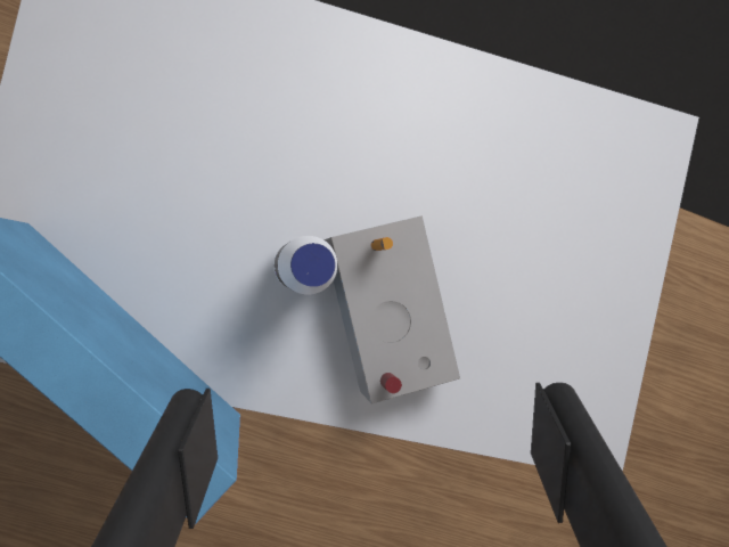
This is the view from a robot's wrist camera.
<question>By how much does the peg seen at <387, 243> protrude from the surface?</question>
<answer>4.2 cm</answer>
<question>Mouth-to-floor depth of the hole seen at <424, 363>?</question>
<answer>0.4 cm</answer>
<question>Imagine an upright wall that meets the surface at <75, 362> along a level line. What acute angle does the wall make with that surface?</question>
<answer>90 degrees</answer>
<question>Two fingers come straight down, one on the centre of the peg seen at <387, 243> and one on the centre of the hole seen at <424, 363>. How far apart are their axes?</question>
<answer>10.6 cm</answer>
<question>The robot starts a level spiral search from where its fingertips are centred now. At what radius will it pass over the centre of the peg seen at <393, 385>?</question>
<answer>11.2 cm</answer>
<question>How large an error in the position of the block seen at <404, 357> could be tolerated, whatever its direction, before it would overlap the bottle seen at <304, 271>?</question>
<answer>0.5 cm</answer>
